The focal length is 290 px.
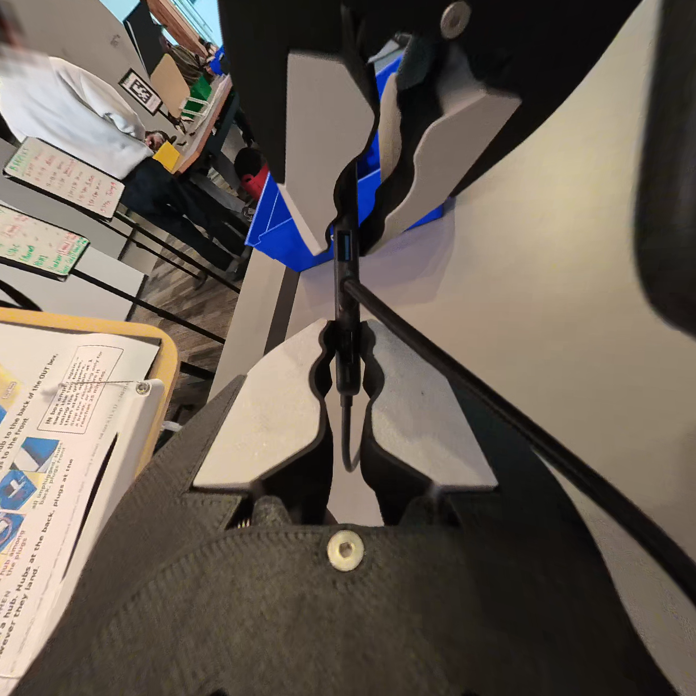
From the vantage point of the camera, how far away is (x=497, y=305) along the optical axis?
0.937 feet

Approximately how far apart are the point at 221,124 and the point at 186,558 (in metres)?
2.712

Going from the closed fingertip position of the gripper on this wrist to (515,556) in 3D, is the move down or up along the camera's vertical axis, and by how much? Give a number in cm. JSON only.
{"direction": "down", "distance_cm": 4.7}

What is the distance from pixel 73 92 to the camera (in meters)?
1.469

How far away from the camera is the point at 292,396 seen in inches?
3.36

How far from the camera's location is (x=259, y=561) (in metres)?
0.048

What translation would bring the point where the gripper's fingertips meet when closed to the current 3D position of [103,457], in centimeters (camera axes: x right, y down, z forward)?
(-20.4, 10.2, 10.1)

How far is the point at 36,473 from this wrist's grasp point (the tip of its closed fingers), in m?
0.305

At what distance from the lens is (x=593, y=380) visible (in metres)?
0.220

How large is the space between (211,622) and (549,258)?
33.5cm

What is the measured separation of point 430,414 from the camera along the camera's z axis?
79mm

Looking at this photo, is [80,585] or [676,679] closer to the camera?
[80,585]

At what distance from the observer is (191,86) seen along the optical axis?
7.648ft

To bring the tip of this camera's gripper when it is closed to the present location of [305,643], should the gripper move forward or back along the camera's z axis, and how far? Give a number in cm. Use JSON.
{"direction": "back", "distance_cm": 10.3}

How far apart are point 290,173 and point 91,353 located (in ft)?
0.990

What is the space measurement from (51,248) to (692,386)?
1.638 metres

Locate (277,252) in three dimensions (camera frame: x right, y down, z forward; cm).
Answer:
(-11.3, -15.2, 46.8)

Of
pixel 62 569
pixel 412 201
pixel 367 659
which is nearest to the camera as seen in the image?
pixel 367 659

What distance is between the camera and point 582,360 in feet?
0.751

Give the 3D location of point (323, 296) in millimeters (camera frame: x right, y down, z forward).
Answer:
(-39, -80, 455)

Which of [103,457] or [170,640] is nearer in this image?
[170,640]

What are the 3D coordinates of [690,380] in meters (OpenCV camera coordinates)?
(0.224, 0.021, 0.191)

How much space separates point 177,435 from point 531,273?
12.31 inches

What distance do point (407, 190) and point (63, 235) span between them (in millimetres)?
1561

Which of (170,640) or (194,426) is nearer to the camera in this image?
(170,640)

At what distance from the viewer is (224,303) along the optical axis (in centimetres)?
242.0

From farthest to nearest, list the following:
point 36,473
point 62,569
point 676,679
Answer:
point 36,473, point 62,569, point 676,679
